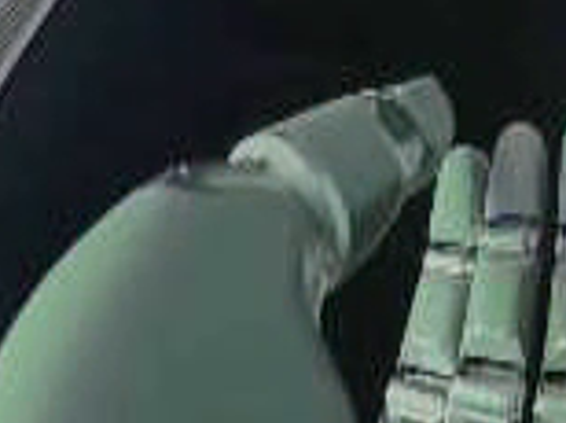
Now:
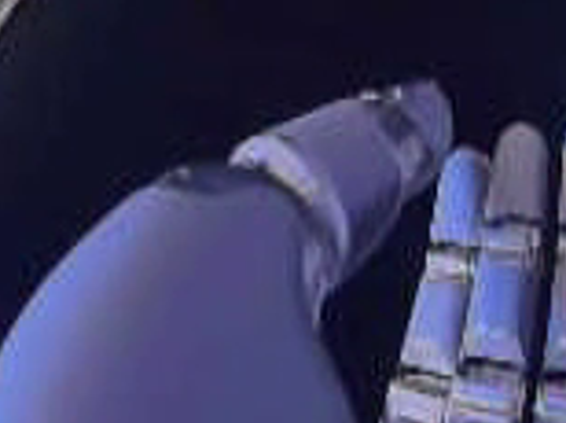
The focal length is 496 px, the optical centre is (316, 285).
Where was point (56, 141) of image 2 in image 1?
[82, 157]
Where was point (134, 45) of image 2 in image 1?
[157, 61]
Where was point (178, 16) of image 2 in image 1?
[201, 30]
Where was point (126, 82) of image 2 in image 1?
[151, 97]
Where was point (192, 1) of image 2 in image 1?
[215, 15]
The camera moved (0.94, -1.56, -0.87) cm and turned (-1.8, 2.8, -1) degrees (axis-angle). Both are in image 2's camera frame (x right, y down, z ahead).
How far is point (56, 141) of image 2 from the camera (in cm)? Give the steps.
In image 1: (82, 157)
Lens distortion: too large to triangulate
Depth ≈ 111.4 cm
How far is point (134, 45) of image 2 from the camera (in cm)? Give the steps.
In image 1: (157, 61)
Lens distortion: too large to triangulate
Depth ≈ 112.4 cm
